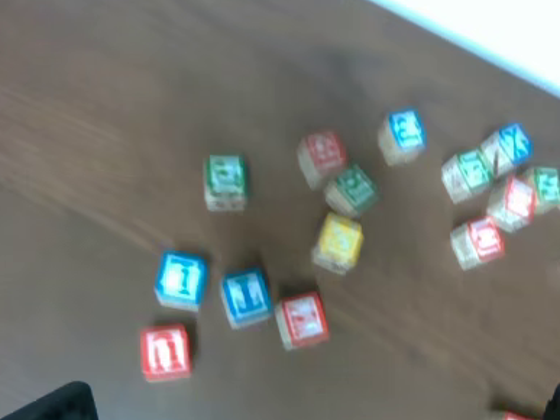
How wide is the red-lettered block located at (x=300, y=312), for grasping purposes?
36 millimetres
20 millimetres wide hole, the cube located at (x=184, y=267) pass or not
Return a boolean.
False
